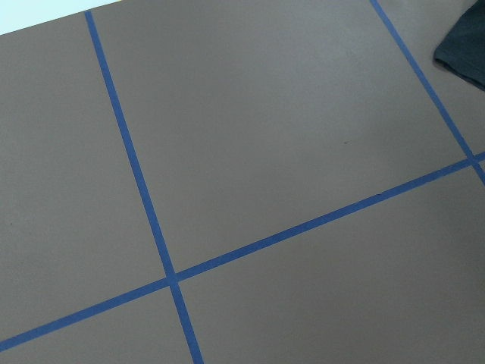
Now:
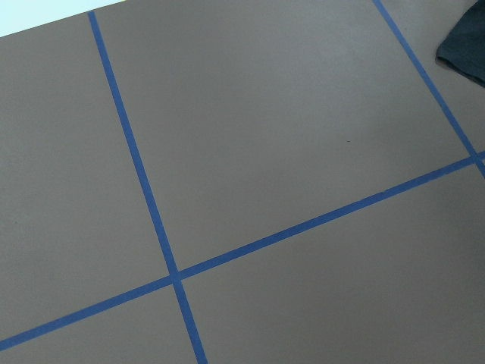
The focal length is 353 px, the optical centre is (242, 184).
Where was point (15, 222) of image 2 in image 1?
[10, 223]
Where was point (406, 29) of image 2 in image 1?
[404, 30]
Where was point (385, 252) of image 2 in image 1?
[382, 253]
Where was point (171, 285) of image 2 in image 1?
[168, 287]
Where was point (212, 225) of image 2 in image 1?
[209, 227]
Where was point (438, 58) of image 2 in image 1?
[435, 59]
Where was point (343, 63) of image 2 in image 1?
[341, 64]
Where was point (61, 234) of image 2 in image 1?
[56, 236]
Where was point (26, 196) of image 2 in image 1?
[21, 197]
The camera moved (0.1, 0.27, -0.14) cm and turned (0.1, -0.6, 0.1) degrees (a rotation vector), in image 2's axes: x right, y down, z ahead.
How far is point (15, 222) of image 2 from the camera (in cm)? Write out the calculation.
Same point in image 1: (10, 223)
Lens distortion: small
Without the rotation = (10, 223) rotated by (-0.1, 0.6, -0.1) degrees = (15, 224)
Disparity in y = 224 - 222 = 2 px, too small to triangulate
Depth by eye ~ 41.4 cm
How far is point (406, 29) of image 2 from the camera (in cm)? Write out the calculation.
Same point in image 1: (404, 30)
Lens distortion: small
Without the rotation = (404, 30) rotated by (-0.1, 0.6, -0.1) degrees = (408, 30)
Disparity in x = 408 - 406 = 2 px, too small to triangulate
Depth by eye ~ 50.8 cm
